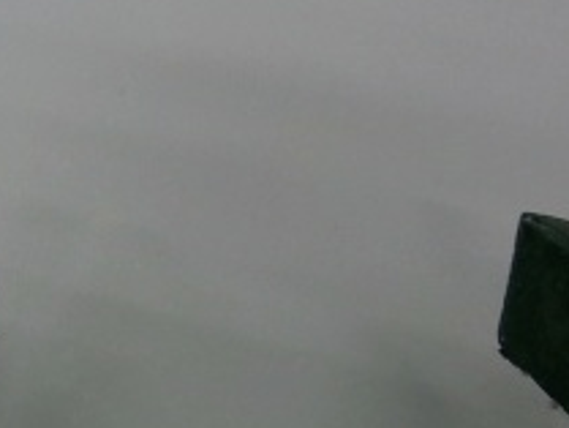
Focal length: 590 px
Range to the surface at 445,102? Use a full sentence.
The surface at 445,102 sits 15.4 cm from the camera.

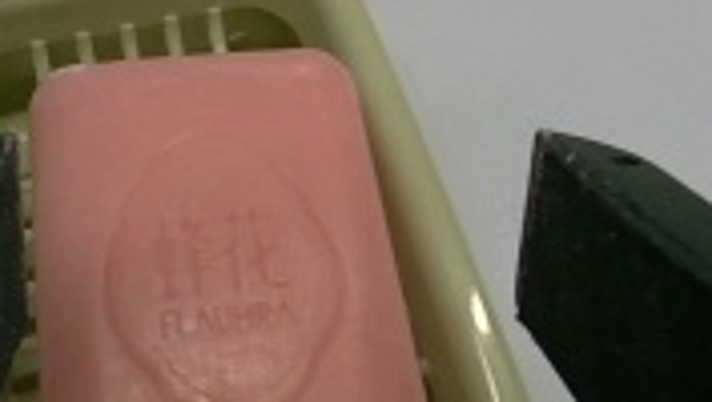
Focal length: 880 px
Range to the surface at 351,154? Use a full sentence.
The surface at 351,154 sits 13.7 cm from the camera.

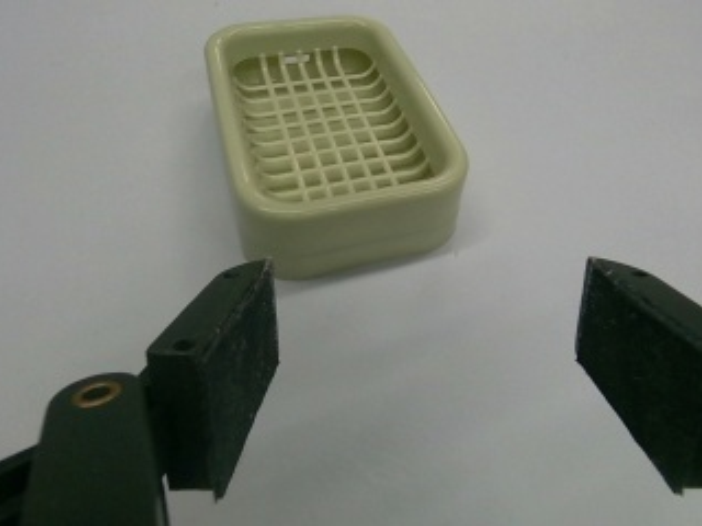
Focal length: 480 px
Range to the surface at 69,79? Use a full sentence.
The surface at 69,79 sits 24.3 cm from the camera.

